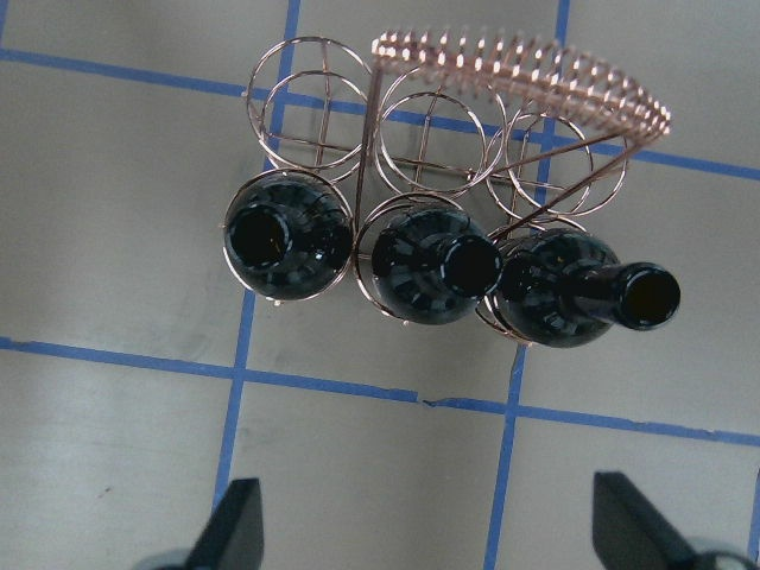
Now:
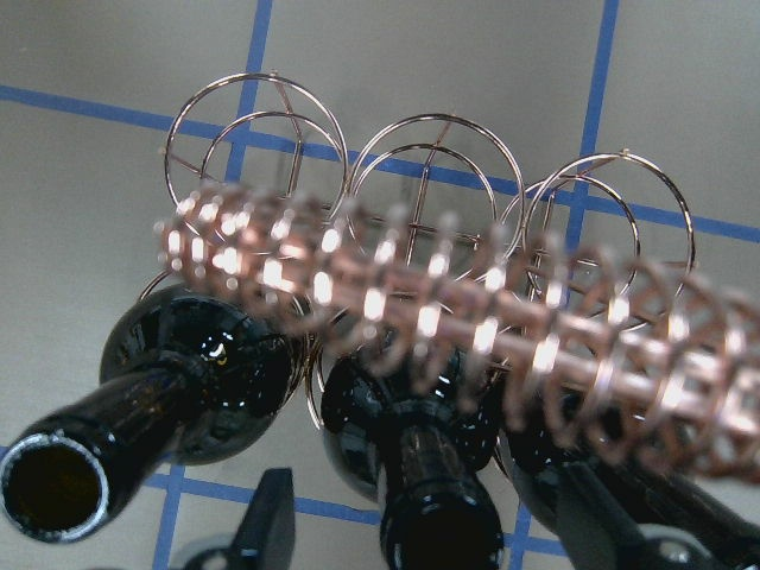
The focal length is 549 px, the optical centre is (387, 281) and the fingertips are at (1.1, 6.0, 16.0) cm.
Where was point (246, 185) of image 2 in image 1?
[286, 135]
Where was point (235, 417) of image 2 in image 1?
[314, 264]
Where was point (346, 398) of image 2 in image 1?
[390, 250]
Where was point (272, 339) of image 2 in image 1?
[340, 212]
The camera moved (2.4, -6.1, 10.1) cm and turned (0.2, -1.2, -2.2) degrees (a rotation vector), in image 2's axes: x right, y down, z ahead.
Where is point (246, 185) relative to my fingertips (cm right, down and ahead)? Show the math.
Match in image 1: (286, 135)
Lens distortion: small
Corrected for the turn = (286, 135) rotated by (-0.2, 1.2, 2.2) degrees = (304, 134)
Disparity in x = 304 - 246 = 58 px
Pixels from centre = 304 - 387 = -83 px
Depth = (focal length * move right - pixels from centre * move ahead) / disparity = (549 * 2.4 - (-83) * 10.1) / 58 = (1317.6 - (-838.3)) / 58 = 2155.9 / 58 = 37.2 cm
Right of the camera = (x - centre x) * depth / focal length = (246 - 387) * 37.2 / 549 = -9.6 cm
Down from the camera = (y - centre y) * depth / focal length = (185 - 281) * 37.2 / 549 = -6.5 cm
Offset = (right, down, depth) - fingertips = (-9.6, -6.5, 37.2) - (1.1, 6.0, 16.0) = (-10.7, -12.5, 21.2) cm
Would closing now pinch that exact spot? no
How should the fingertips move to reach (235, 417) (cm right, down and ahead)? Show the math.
Match in image 1: (314, 264)
Lens distortion: small
Corrected for the turn = (314, 264) rotated by (-0.2, 1.2, 2.2) degrees = (326, 263)
Disparity in y = 263 - 417 = -154 px
Pixels from centre = 263 - 281 = -18 px
Depth = (focal length * move down - pixels from centre * move ahead) / disparity = (549 * (-6.1) - (-18) * 10.1) / (-154) = (-3348.9 - (-181.8)) / (-154) = -3167.1 / (-154) = 20.6 cm
Right of the camera = (x - centre x) * depth / focal length = (235 - 387) * 20.6 / 549 = -5.7 cm
Down from the camera = (y - centre y) * depth / focal length = (417 - 281) * 20.6 / 549 = 5.1 cm
Offset = (right, down, depth) - fingertips = (-5.7, 5.1, 20.6) - (1.1, 6.0, 16.0) = (-6.8, -0.9, 4.6) cm
Would closing now pinch that exact spot? no
